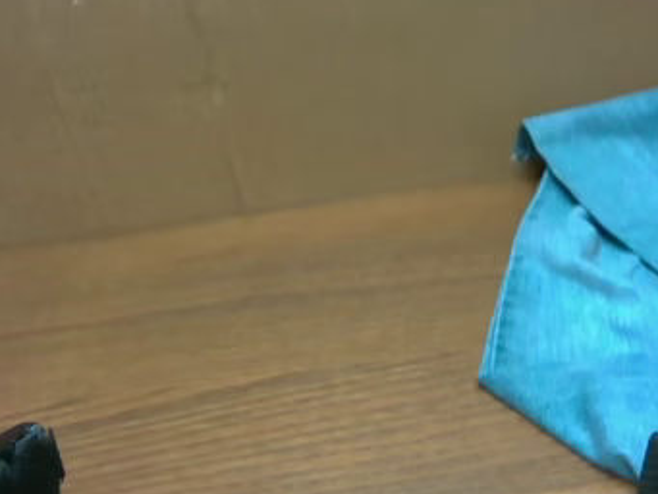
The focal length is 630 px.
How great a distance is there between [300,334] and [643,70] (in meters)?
0.415

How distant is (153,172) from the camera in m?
0.640

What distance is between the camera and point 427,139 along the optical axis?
0.623 m

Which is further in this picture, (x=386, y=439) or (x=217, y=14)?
(x=217, y=14)

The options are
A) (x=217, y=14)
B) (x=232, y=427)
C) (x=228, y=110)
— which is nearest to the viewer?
(x=232, y=427)

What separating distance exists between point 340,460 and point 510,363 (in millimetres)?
127

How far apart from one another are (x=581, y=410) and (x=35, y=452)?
330 millimetres

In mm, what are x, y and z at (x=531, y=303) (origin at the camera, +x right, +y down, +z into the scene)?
(149, 42, 456)

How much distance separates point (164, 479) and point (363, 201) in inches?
13.99

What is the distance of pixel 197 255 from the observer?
608mm

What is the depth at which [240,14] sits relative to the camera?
0.560 meters

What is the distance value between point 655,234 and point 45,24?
0.554 meters

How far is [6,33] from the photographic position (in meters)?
0.568

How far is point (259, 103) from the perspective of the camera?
0.602 meters

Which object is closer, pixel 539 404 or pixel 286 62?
pixel 539 404

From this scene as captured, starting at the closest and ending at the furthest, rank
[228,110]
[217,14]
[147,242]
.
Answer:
[217,14] < [228,110] < [147,242]

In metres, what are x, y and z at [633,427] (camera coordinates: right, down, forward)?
(0.164, 0.097, 0.332)

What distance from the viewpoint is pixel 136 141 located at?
623mm

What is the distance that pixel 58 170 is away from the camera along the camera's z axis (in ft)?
2.096

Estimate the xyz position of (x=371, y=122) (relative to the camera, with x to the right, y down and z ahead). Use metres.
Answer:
(0.043, -0.123, 0.613)

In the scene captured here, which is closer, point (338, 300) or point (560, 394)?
point (560, 394)

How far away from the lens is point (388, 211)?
0.621 m

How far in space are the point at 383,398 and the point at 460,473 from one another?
75mm
